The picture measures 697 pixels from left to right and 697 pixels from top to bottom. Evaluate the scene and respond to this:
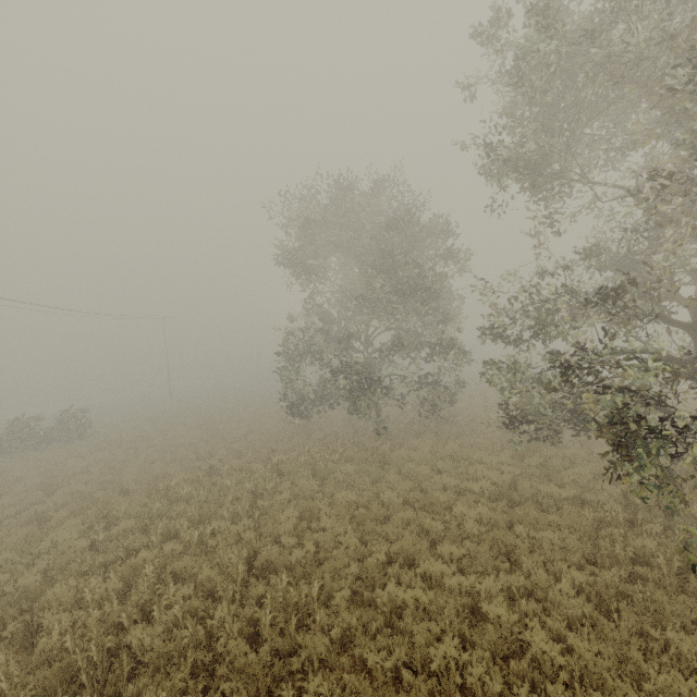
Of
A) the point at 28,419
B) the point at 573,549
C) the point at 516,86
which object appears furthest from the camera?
the point at 28,419

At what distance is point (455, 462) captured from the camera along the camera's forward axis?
42.8ft

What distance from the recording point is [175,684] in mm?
4977

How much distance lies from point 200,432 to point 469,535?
20113 mm

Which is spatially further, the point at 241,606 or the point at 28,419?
the point at 28,419

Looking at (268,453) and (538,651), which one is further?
(268,453)

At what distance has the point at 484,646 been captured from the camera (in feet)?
17.7

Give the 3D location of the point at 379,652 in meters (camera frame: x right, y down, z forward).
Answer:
(0.51, 5.05, 5.78)

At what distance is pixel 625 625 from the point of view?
550 cm

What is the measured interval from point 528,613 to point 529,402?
5.82 metres

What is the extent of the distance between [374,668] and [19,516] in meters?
14.5

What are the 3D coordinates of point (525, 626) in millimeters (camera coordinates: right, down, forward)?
(3085, 4850, 6074)

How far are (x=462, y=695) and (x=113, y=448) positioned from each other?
24.0m

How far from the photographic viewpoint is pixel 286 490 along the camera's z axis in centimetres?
1246

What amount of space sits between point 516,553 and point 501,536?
1.38 ft

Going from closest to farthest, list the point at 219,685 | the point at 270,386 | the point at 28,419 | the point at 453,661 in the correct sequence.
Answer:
the point at 453,661 < the point at 219,685 < the point at 28,419 < the point at 270,386

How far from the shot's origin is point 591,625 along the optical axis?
595 cm

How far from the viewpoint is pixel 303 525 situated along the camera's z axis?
32.3ft

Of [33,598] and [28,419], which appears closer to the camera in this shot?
[33,598]

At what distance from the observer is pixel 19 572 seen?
355 inches

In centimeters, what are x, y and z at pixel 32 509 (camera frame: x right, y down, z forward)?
(-1135, 576, 1250)

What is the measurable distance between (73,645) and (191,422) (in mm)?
25145
